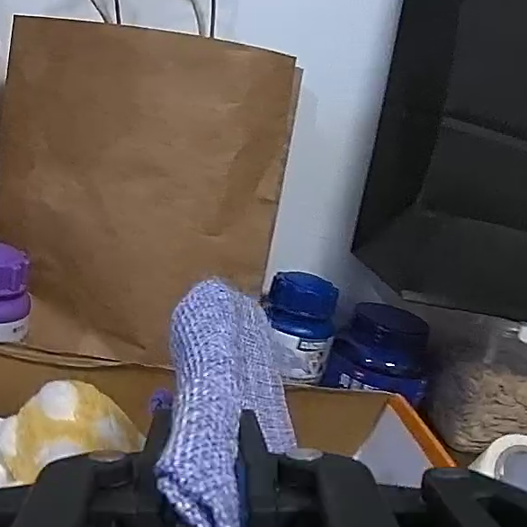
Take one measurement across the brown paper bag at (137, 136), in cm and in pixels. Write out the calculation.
Real size: about 20.7 cm
Edges: (0, 114), (285, 160)
Size in pixels = sqrt((285 - 0)^2 + (160 - 114)^2) = 289 px
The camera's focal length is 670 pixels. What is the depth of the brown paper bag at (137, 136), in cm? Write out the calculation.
Distance = focal length * real size / size in pixels = 670 * 20.7 / 289 = 48.0 cm
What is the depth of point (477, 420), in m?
0.496
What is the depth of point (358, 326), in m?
0.528
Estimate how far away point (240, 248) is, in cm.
47.2
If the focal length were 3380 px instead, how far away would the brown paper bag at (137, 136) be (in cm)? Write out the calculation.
Distance = focal length * real size / size in pixels = 3380 * 20.7 / 289 = 242.1 cm
